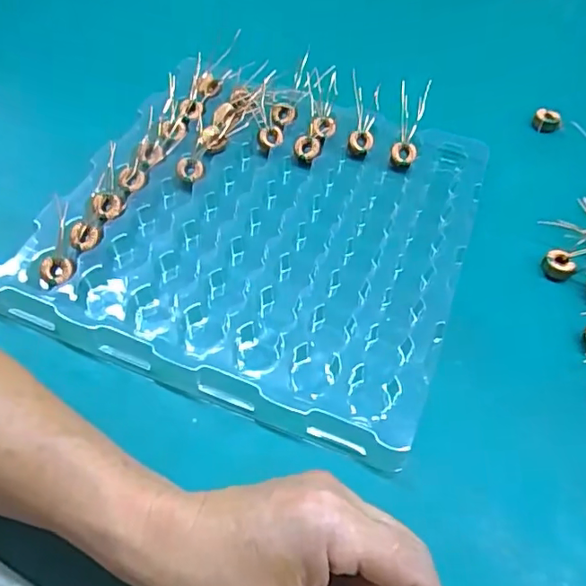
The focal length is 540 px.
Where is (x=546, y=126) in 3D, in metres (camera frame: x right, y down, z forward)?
(0.227, -0.149, 0.486)

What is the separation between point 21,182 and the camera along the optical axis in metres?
0.41

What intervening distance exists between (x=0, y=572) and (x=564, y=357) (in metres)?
0.35

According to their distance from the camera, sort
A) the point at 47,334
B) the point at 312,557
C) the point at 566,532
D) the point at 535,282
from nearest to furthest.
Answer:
the point at 312,557 < the point at 566,532 < the point at 47,334 < the point at 535,282

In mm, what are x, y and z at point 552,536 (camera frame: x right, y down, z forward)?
(142, 133, 300)

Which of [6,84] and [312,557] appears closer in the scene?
[312,557]

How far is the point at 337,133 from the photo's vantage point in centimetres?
45.7

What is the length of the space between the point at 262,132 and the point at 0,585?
34.9cm

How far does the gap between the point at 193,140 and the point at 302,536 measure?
323 mm

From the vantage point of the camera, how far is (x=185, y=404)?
0.33 m

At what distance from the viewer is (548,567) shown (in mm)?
292

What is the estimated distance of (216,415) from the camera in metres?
0.33

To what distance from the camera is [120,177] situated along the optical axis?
16.14 inches

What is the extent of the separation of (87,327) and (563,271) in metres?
0.33

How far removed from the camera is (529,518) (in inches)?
12.02

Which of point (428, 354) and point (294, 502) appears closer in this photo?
point (294, 502)

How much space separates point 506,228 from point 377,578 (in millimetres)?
287

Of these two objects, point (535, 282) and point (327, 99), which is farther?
point (327, 99)

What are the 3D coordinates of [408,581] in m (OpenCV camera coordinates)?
(0.046, 0.114, 0.216)

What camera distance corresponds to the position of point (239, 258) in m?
0.39

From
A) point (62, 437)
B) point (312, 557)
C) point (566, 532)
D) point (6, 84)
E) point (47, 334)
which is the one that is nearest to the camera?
point (312, 557)

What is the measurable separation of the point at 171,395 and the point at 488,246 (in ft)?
0.84

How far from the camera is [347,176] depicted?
0.45m
